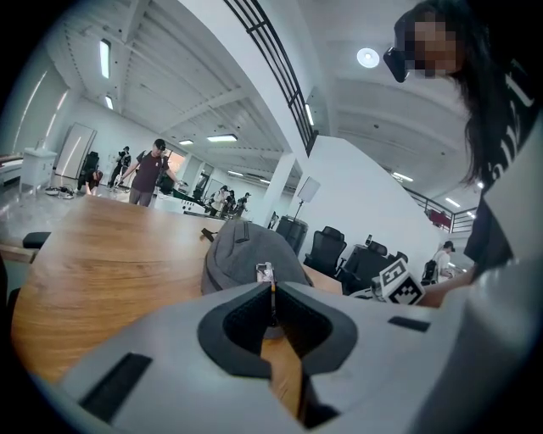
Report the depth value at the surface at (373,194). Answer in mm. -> About 2533 mm.
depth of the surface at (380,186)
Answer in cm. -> Roughly 248.6 cm.
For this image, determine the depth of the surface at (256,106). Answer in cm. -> The surface at (256,106) sits about 154.8 cm away.
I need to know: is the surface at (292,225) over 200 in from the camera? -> No.
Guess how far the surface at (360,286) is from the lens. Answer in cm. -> I'd estimate 162.2 cm.
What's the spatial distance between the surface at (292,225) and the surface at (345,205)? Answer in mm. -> Roughly 1443 mm in a straight line.
